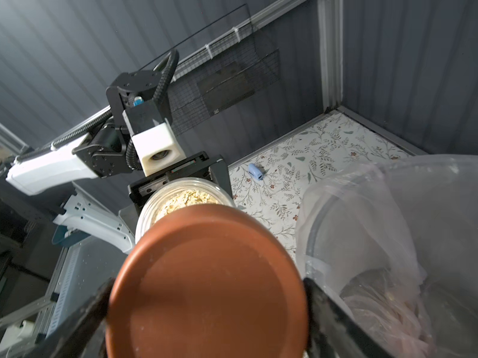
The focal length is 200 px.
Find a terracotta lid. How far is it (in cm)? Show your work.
Location: (207, 294)
Endpoints: (115, 281), (301, 281)
Apparent span = 301 - 115 = 186 px
Real span ≈ 7.3 cm
Depth = focal length × real span / apparent span = 200 × 7.3 / 186 = 7.8 cm
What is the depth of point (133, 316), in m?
0.08
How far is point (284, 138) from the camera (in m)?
0.78
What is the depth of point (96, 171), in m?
0.31
